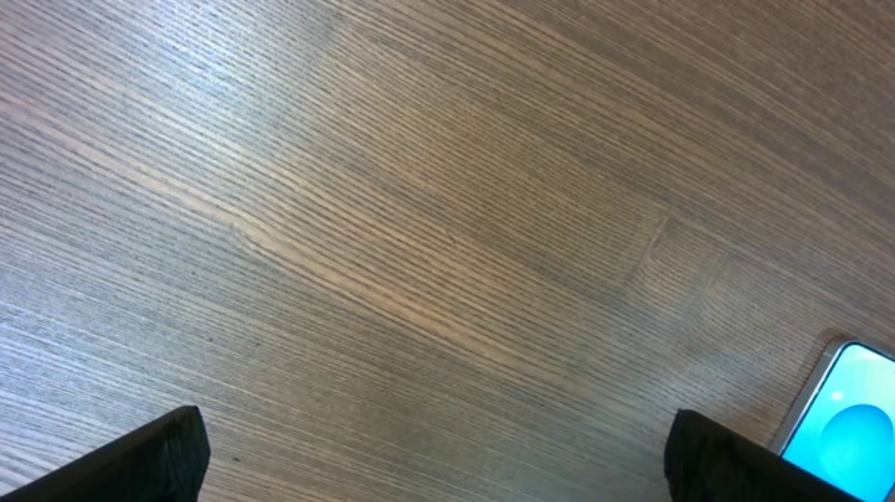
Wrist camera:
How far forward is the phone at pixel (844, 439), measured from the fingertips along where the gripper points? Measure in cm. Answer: 10.6 centimetres
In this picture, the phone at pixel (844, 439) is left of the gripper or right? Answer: Right
